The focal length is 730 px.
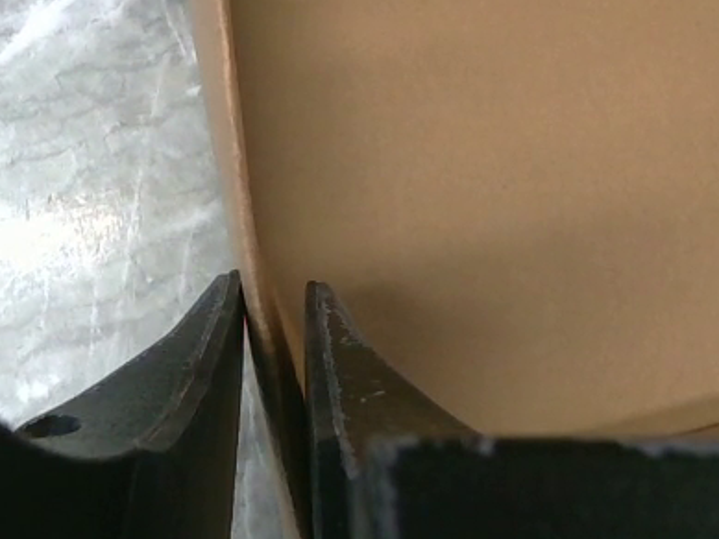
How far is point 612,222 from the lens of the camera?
207mm

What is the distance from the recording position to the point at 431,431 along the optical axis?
79mm

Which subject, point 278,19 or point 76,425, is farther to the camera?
point 278,19

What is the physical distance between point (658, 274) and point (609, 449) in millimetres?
189

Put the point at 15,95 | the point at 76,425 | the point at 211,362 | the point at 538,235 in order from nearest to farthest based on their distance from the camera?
the point at 76,425 → the point at 211,362 → the point at 15,95 → the point at 538,235

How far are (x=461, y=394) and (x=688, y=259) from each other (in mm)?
77

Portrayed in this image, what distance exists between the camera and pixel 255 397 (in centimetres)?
18.9

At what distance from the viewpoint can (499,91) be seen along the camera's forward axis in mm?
201

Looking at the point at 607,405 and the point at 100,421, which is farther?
the point at 607,405

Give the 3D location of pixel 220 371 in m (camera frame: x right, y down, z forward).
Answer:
(-0.019, 0.014, 0.100)

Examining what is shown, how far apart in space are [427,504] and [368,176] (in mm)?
163

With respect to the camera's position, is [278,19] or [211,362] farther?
[278,19]

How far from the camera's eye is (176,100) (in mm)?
187

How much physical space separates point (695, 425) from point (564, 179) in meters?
0.08

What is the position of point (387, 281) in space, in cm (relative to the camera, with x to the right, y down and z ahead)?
(0.7, 0.3, 19.2)

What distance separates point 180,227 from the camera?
0.19 metres

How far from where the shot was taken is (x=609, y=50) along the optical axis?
0.21 m

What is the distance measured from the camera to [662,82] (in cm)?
21.2

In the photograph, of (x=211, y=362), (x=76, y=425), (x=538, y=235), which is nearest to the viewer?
(x=76, y=425)

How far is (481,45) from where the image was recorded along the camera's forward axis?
0.20m

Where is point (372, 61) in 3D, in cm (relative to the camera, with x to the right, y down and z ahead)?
(0.3, -5.6, 19.3)

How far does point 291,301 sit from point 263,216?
0.02 meters

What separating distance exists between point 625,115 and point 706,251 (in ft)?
0.15
